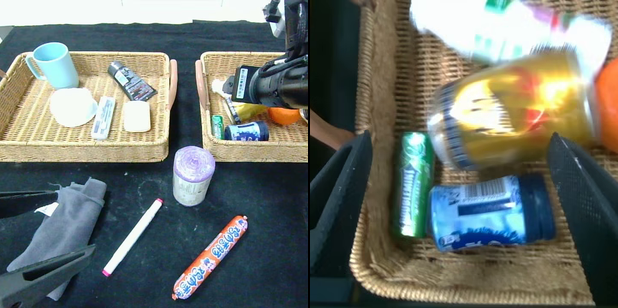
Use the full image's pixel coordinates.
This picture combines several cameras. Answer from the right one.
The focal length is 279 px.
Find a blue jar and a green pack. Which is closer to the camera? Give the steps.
Blue jar: at (490, 212), depth ≈ 18.7 cm
Green pack: at (413, 183), depth ≈ 22.3 cm
Compare the depths: 18.7 < 22.3
Closer to the camera: blue jar
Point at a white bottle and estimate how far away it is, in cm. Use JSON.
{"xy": [509, 31], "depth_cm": 19.4}
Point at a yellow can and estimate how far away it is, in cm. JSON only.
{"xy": [517, 108], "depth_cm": 16.6}
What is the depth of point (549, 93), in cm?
16.2
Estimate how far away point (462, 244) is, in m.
0.191
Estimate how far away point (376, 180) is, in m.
0.201
